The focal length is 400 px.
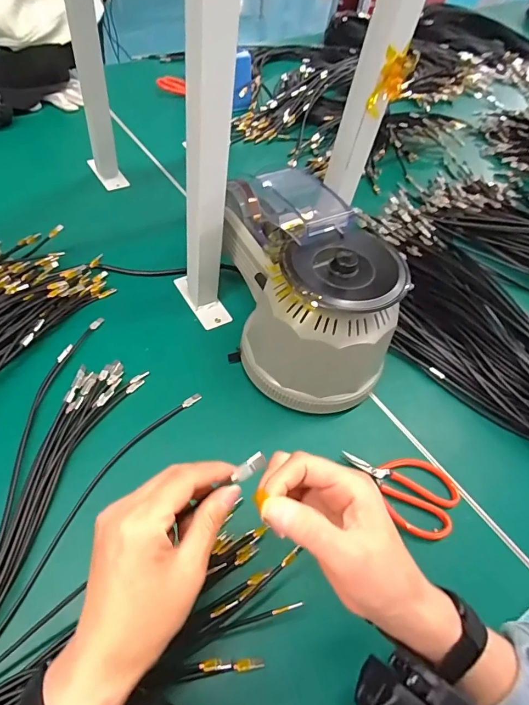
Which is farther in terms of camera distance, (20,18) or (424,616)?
(20,18)

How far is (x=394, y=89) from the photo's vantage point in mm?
429

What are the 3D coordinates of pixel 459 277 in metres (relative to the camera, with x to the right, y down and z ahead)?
(0.251, -0.094, 0.570)

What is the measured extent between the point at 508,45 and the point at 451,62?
36.4 centimetres

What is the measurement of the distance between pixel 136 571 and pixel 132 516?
0.03m

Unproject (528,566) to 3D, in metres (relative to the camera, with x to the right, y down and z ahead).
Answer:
(0.240, 0.200, 0.385)

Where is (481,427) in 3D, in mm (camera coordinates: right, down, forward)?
(242, 89, 480)

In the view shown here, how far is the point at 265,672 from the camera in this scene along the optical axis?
351 millimetres

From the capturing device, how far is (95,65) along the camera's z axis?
1.873 ft

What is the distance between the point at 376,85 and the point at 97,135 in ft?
1.41

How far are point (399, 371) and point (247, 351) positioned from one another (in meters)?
0.20

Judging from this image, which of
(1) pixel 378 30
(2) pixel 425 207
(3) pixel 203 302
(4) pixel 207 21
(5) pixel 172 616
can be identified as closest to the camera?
(5) pixel 172 616

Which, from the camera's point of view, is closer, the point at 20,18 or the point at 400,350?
the point at 400,350

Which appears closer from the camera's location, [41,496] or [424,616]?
[424,616]

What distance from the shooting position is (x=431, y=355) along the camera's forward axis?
51.4 centimetres

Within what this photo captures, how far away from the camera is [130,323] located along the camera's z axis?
493 millimetres

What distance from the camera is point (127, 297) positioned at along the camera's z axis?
52.0 centimetres

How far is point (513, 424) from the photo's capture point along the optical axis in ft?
1.54

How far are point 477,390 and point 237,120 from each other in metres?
0.70

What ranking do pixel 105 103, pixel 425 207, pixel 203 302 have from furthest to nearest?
pixel 425 207 > pixel 105 103 > pixel 203 302

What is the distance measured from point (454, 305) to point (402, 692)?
1.438ft

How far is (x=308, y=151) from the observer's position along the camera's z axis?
81.8cm

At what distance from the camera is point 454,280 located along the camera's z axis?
567 millimetres
